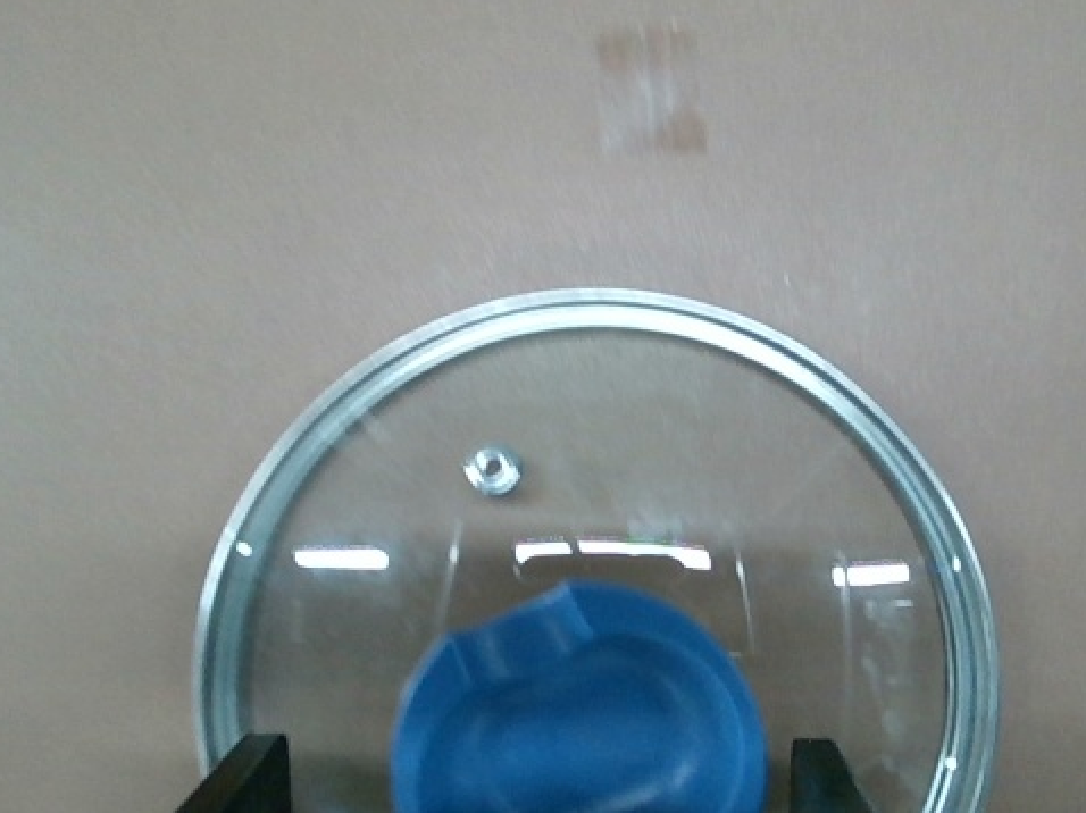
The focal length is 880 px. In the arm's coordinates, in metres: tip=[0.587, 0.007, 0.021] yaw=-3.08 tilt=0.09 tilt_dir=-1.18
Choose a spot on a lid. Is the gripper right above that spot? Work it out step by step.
Lid: at (591, 441)
Spot straight below the gripper: (542, 758)
Offset right in the picture ≈ 0.010 m
Offset up in the picture ≈ 0.059 m
Picture right, in the arm's axes = (cos(yaw), sin(yaw)) = (cos(-3.08), sin(-3.08)) = (-0.998, -0.062)
Picture up, in the arm's axes = (-sin(yaw), cos(yaw)) = (0.062, -0.998)
Move = offset right × picture right + offset up × picture up = 0.010 × (-0.998, -0.062) + 0.059 × (0.062, -0.998) = (-0.006, -0.060) m
Target = tip + move = (0.587, 0.007) + (-0.006, -0.060) = (0.581, -0.053) m
Distance to move = √((-0.006)² + (-0.060)²) = 0.060 m
Lined up (within 0.02 m)? 0.060 ≥ 0.02, so no
